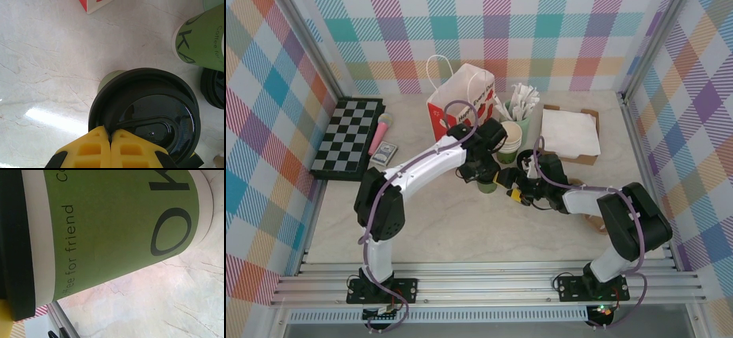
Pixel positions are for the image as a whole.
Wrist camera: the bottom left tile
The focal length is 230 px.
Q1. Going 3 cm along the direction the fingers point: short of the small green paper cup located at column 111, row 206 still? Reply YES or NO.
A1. NO

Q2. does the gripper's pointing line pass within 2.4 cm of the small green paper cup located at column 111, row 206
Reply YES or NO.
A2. NO

